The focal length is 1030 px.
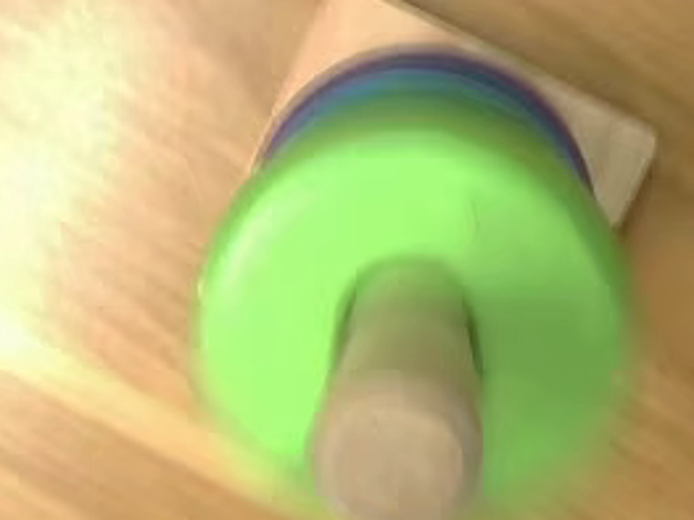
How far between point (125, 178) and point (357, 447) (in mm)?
200

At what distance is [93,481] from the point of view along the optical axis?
0.282m

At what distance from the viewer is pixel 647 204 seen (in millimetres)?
256

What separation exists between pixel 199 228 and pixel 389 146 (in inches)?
5.20

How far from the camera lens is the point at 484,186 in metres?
0.141

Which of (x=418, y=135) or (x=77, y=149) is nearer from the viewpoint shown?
(x=418, y=135)

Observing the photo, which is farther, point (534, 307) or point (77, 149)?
point (77, 149)

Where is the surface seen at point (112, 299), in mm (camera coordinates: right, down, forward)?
(-61, 11, 272)

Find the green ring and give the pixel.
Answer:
(542, 302)

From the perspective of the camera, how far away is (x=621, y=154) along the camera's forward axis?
23.5 cm

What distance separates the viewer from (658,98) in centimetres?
25.1

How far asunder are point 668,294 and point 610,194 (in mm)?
39

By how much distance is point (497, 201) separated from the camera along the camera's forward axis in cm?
14.2

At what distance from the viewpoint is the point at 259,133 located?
0.858 feet

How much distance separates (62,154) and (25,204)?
1.7 cm

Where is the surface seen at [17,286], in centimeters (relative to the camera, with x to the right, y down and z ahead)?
(-8.5, 0.7, 27.4)

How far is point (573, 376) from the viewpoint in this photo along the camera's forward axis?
0.476ft

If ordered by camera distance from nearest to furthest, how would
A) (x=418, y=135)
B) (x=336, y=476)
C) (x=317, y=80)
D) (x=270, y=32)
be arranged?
(x=336, y=476) → (x=418, y=135) → (x=317, y=80) → (x=270, y=32)
